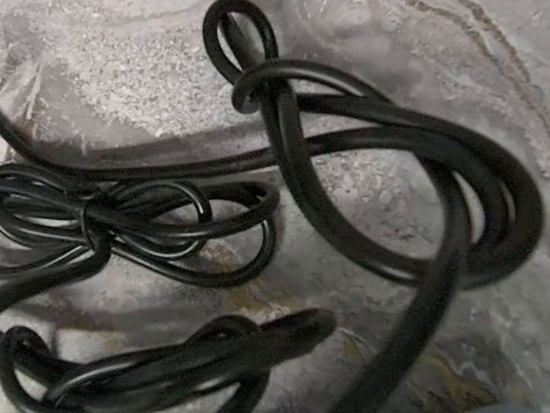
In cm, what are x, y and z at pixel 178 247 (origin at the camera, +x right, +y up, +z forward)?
(-3.3, -1.3, 16.1)

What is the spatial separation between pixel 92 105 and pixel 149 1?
4.6 centimetres

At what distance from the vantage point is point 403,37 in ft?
0.57

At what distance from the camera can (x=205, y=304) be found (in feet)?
0.54

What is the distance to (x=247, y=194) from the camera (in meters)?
0.17

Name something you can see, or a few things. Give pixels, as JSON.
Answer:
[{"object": "black cord", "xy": [420, 168]}]

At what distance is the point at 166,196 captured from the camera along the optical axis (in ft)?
0.54

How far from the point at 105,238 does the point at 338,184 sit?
0.08 m

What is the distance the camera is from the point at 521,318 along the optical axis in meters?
0.15

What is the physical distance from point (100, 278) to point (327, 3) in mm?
125

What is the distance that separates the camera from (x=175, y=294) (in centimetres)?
16.7

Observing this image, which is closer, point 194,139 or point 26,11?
point 194,139

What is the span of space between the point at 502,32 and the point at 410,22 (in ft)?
0.10

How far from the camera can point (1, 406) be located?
6.58 inches

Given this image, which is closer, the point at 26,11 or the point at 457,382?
the point at 457,382

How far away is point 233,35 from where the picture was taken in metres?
0.17

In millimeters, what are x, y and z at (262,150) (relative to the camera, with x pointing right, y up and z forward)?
(-5, 18, 168)

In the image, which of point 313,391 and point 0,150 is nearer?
point 313,391
